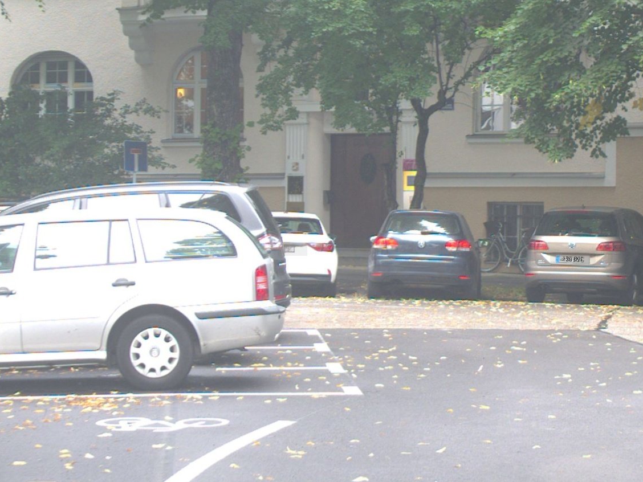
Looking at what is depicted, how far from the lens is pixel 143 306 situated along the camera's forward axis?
50.6 feet

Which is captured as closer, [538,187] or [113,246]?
[113,246]

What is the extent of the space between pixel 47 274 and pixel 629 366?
18.6 ft

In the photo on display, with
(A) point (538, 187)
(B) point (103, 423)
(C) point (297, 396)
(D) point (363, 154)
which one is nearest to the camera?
(B) point (103, 423)

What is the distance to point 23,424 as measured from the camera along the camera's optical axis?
43.1 feet

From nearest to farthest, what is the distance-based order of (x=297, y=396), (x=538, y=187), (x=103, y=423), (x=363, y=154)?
1. (x=103, y=423)
2. (x=297, y=396)
3. (x=538, y=187)
4. (x=363, y=154)

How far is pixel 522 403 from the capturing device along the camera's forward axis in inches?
576

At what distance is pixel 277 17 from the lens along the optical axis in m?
35.5

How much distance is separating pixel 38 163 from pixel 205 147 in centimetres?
687

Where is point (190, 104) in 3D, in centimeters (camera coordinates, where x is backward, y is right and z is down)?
(-4515, -302, -314)

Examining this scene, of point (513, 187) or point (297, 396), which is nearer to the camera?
point (297, 396)

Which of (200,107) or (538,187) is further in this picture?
(200,107)

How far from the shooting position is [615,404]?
47.9ft

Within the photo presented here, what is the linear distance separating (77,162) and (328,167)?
24.0ft

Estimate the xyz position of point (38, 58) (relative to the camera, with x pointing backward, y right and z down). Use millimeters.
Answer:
(-46730, -6802, -4366)

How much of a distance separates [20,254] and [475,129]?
2677 centimetres

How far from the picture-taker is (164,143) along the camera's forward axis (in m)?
37.9

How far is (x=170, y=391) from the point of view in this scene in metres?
15.5

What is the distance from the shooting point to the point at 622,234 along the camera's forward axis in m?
30.4

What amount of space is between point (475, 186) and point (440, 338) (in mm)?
20671

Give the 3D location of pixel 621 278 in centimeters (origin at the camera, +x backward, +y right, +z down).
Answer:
(-3017, 460, 58)

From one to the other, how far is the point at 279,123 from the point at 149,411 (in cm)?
2997

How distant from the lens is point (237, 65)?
122ft
